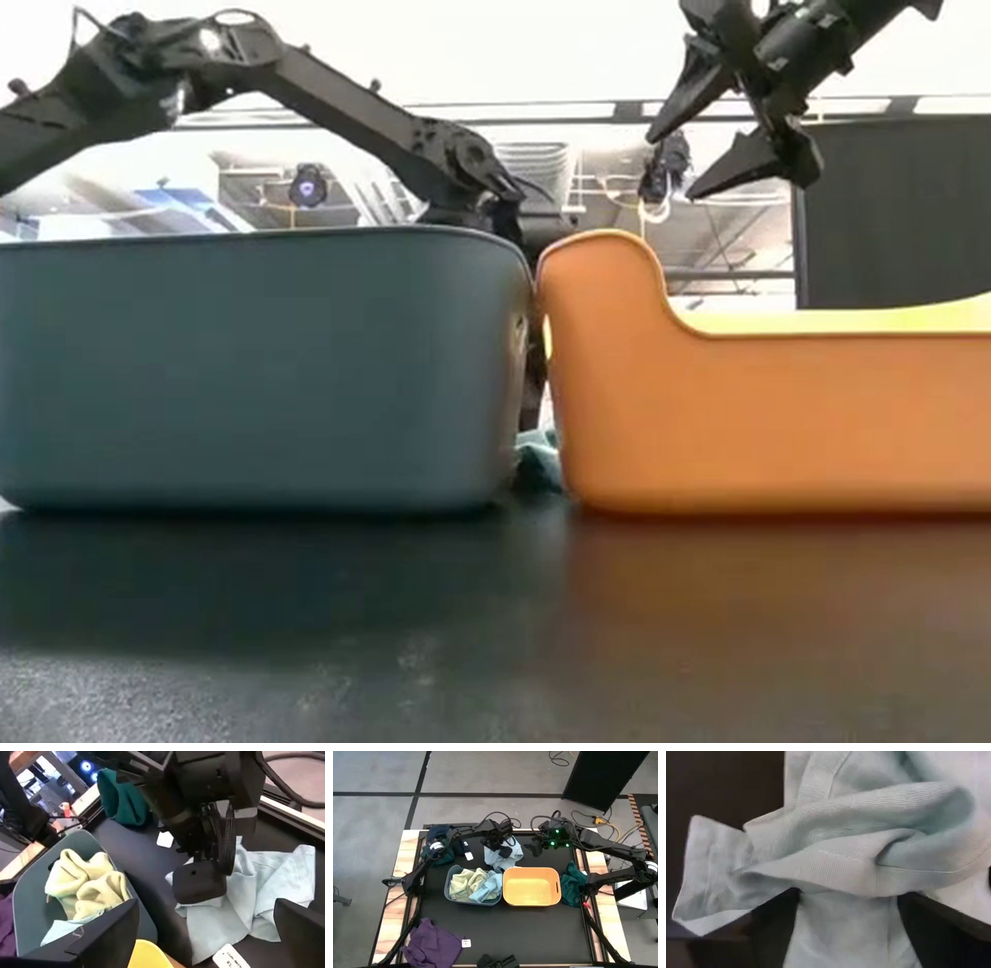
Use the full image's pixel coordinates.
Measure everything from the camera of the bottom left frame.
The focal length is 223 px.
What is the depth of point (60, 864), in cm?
41.4
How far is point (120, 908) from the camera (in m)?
0.09
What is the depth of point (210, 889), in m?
0.24
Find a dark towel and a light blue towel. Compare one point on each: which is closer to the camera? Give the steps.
Dark towel: pixel (128, 795), depth ≈ 50.0 cm
Light blue towel: pixel (264, 884), depth ≈ 34.7 cm
Depths: 34.7 < 50.0
Closer to the camera: light blue towel
